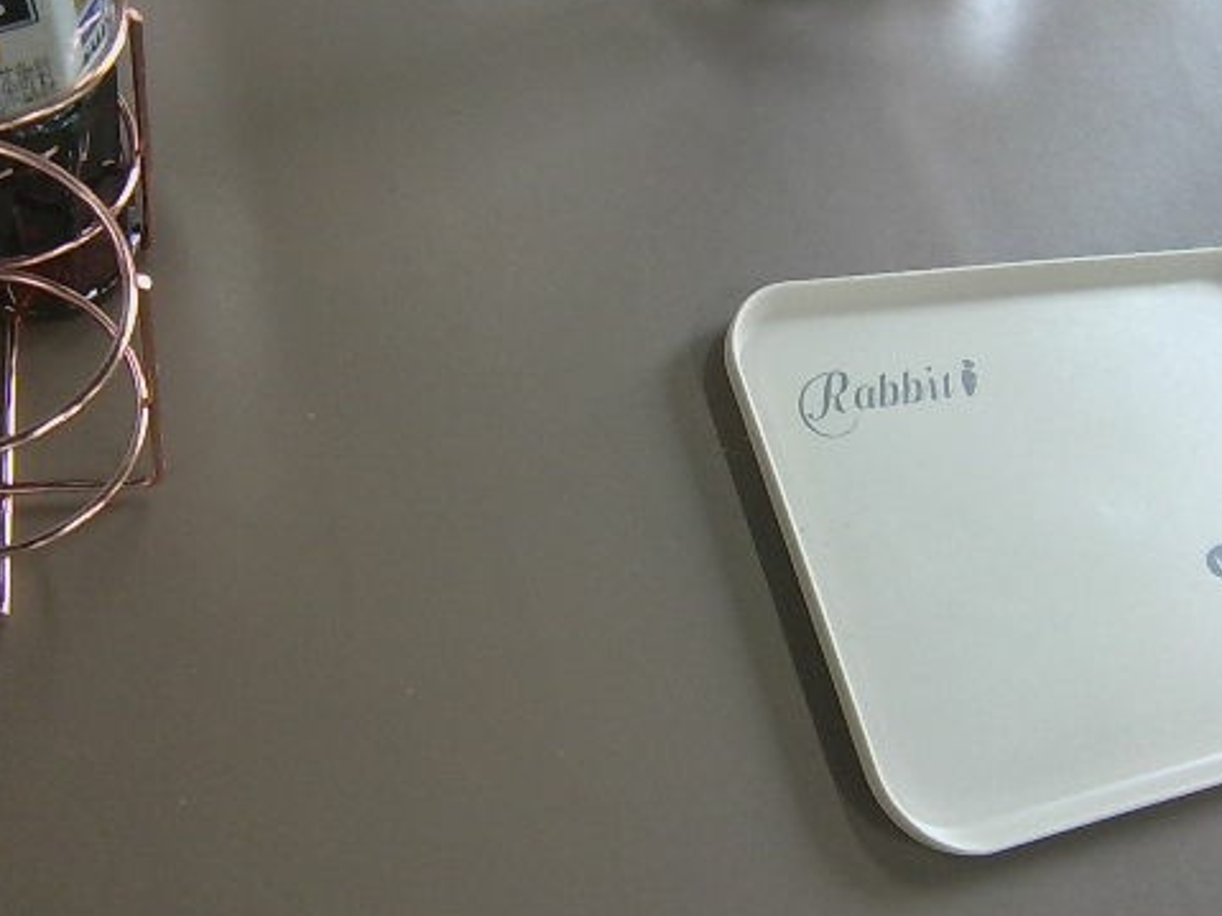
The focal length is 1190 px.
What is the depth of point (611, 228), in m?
0.472
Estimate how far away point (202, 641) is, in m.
0.364
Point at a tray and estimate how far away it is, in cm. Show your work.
Location: (1062, 480)
Edges: (1009, 267), (1169, 797)
Span in the image = sqrt((1169 - 1009)^2 + (797 - 267)^2) = 554 px
Actual span ≈ 22.5 cm
Depth = focal length * actual span / span in the image = 1190 * 22.5 / 554 = 48.3 cm
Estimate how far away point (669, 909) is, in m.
0.369
